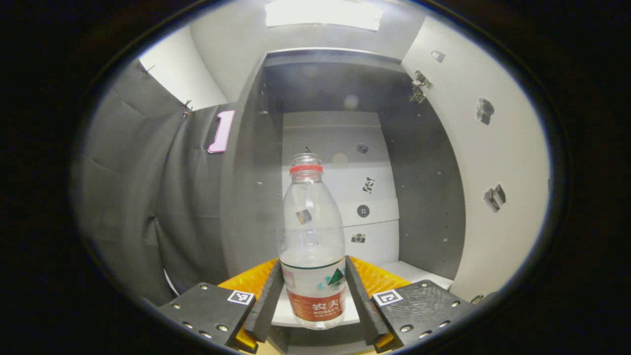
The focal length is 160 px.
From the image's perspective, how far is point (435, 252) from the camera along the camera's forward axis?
0.745ft

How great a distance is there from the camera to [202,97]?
46.69 inches

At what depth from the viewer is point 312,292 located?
10.1 cm

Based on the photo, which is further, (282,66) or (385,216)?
(385,216)

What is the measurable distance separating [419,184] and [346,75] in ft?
1.19

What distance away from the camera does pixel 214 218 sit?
52.4cm

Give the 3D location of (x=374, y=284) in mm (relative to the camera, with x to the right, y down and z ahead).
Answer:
(44, 88, 82)

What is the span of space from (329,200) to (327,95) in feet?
1.40

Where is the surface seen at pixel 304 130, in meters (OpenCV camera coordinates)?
(-0.035, -0.192, 0.518)

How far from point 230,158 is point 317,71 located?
1.036 ft

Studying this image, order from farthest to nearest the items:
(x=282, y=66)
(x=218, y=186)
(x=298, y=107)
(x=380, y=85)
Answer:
(x=218, y=186) → (x=298, y=107) → (x=380, y=85) → (x=282, y=66)

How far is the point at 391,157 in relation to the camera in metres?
0.47

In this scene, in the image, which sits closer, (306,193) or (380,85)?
(306,193)

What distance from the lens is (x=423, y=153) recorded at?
0.969 ft

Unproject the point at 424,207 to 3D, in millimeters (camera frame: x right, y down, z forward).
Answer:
(260, 77, 299)

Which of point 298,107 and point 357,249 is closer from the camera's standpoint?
point 357,249

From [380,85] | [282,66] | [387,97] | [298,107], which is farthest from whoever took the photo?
[298,107]

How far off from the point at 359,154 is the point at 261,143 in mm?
324

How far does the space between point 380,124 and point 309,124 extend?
10.49 inches

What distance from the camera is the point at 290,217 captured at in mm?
123

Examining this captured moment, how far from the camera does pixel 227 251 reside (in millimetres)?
135

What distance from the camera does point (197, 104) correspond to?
1130mm

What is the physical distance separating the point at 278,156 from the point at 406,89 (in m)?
0.42
